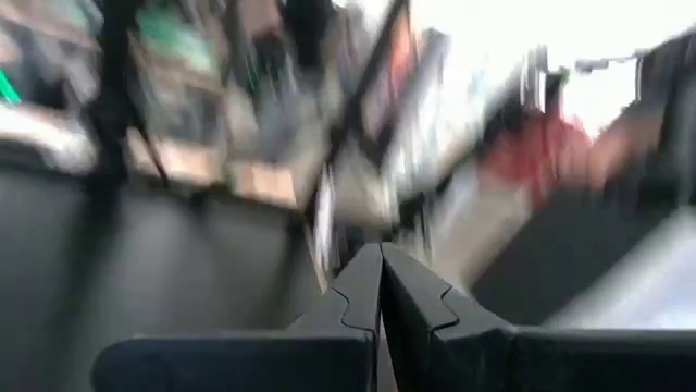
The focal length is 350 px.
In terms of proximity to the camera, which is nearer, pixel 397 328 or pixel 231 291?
pixel 397 328

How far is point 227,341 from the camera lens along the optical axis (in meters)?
0.04

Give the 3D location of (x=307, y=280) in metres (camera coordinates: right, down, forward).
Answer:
(-0.070, 0.132, 0.577)

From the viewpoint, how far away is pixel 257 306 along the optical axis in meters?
0.48

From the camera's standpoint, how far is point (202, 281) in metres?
0.48

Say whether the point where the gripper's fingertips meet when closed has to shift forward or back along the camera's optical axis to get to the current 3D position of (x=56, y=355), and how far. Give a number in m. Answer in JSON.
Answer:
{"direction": "forward", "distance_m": 0.215}

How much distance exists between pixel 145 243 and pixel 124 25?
28.8 centimetres

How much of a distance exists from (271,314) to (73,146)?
1.511ft

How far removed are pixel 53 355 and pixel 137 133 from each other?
0.33m

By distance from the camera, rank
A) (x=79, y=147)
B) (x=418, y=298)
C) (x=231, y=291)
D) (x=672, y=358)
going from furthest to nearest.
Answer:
(x=79, y=147) → (x=231, y=291) → (x=418, y=298) → (x=672, y=358)

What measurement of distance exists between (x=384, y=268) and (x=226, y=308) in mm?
424

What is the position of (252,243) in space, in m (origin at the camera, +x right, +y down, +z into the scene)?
(-0.167, 0.075, 0.603)

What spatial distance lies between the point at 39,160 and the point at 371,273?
0.69 m

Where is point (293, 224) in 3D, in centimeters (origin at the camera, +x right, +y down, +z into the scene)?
(-11.4, 5.1, 70.7)

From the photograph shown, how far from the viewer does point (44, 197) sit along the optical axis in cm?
49.2

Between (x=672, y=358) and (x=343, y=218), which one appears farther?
(x=343, y=218)

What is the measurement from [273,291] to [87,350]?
0.23 m

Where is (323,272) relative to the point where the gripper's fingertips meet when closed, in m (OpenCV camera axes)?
(-0.056, 0.108, 0.503)

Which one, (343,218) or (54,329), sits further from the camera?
(343,218)

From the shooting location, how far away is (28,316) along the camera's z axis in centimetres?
34.5

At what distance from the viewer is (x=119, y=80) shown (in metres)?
0.48

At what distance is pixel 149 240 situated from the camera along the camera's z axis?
0.51m

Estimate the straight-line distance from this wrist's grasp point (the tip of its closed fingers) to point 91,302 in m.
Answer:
0.41

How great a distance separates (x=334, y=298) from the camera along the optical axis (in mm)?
69

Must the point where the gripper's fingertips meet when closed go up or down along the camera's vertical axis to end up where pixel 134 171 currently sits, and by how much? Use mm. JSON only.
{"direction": "up", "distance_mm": 67}

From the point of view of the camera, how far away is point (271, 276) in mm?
548

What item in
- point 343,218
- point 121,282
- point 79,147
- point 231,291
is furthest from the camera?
point 343,218
